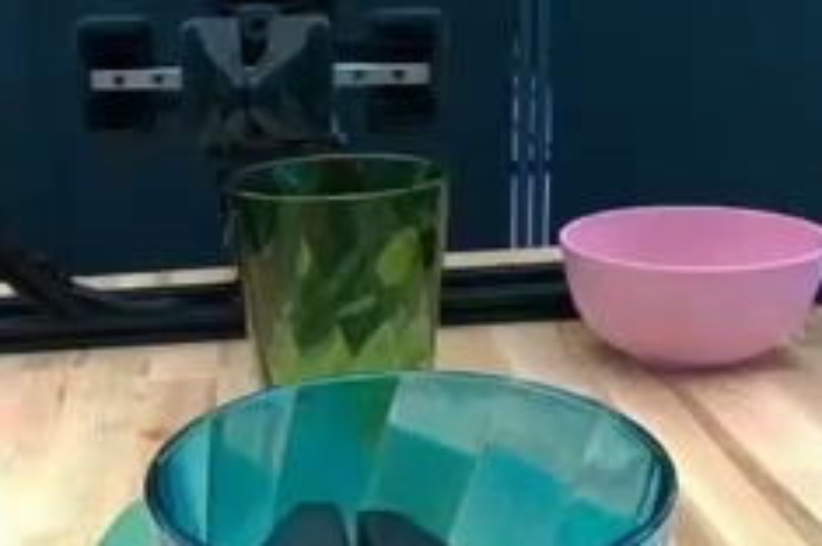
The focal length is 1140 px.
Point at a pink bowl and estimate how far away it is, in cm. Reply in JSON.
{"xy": [690, 278], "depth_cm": 62.1}
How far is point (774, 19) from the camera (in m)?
1.53
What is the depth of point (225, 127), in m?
0.55
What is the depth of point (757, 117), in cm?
158.2
